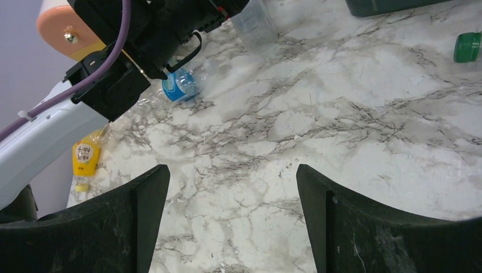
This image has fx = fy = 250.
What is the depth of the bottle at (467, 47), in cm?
26.7
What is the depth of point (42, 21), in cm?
41.5
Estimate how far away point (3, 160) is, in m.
0.279
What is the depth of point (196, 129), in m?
0.520
